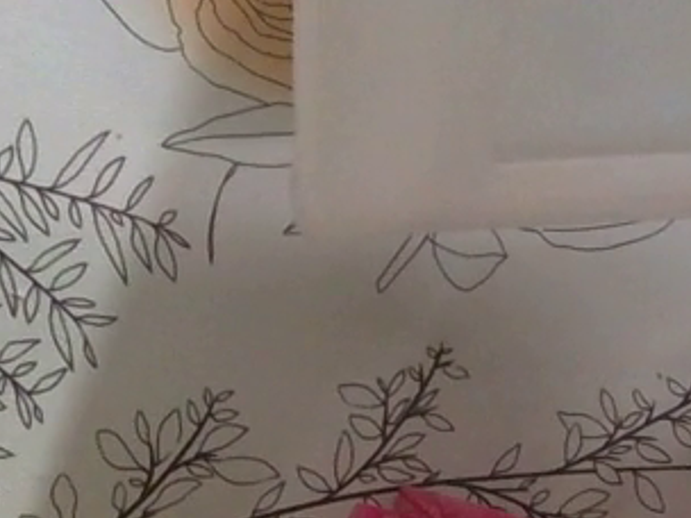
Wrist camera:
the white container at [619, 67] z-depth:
7 cm.
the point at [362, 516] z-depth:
9 cm.
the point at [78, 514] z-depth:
9 cm.
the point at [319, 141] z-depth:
7 cm.
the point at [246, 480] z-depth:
10 cm.
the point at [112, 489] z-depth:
10 cm.
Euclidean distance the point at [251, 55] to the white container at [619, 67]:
5 cm.
